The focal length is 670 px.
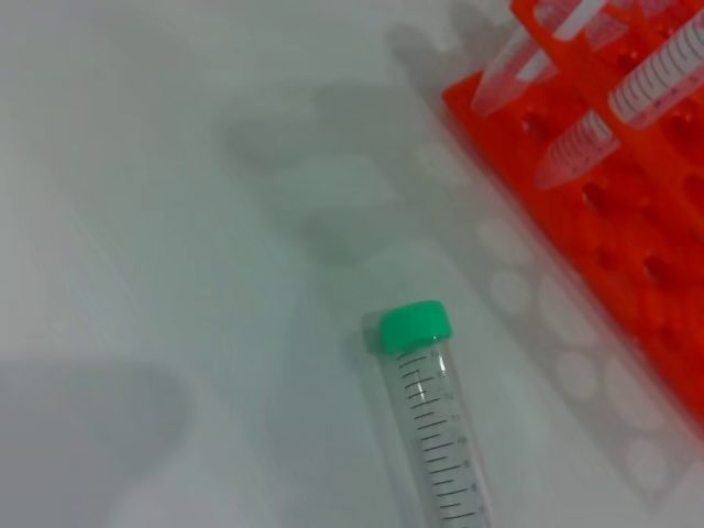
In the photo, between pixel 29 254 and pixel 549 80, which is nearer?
pixel 29 254

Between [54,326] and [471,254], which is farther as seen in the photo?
[471,254]

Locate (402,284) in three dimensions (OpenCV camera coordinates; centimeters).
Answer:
(1.9, 0.6, 21.8)

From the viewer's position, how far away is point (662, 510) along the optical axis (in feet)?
0.731

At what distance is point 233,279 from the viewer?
0.645 ft

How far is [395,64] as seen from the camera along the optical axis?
0.257 m

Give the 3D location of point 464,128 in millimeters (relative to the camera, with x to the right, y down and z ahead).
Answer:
(45, -51, 249)

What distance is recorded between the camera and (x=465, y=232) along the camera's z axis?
23.7 centimetres

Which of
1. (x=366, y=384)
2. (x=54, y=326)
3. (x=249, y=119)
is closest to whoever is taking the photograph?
(x=54, y=326)

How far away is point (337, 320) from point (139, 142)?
0.080 m

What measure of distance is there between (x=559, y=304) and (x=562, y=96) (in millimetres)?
84

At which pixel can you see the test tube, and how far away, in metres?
[430, 430], 0.195 metres

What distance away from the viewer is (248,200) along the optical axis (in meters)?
0.209

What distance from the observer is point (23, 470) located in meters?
0.158

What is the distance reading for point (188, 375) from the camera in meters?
0.181

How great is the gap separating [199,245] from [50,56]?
0.073m

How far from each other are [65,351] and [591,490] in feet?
0.536

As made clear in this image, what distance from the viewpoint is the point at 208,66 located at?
223 mm
